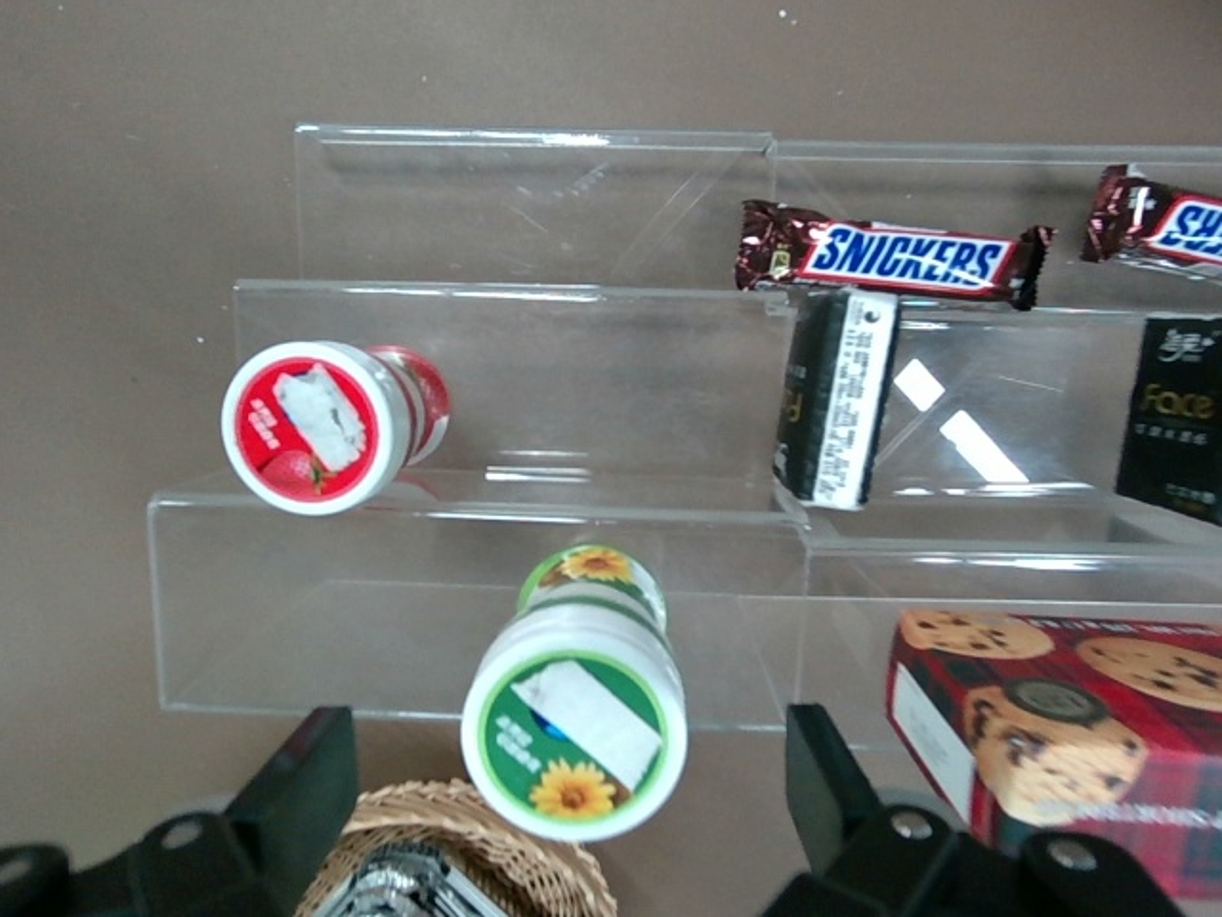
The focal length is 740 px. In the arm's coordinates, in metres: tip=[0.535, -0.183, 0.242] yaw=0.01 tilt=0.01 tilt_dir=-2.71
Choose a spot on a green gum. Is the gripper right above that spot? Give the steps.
Green gum: at (579, 709)
Spot straight below the gripper: (579, 675)
Gap right in the picture ≈ 0.000 m
Gap up in the picture ≈ -0.008 m
Picture right, in the arm's axes = (cos(yaw), sin(yaw)) = (cos(0.01), sin(0.01)) = (1.000, 0.010)
Picture up, in the arm's axes = (-sin(yaw), cos(yaw)) = (-0.010, 1.000)
Move = gap right * picture right + gap up * picture up = 0.000 * (1.000, 0.010) + (-0.008) * (-0.010, 1.000) = (0.000, -0.008) m
Target = tip + move = (0.535, -0.183) + (0.000, -0.008) = (0.535, -0.191) m
Length of the move = sqrt(0.000^2 + (-0.008)^2) = 0.008 m
Lined up (within 0.02 m)? 0.008 < 0.02, so yes
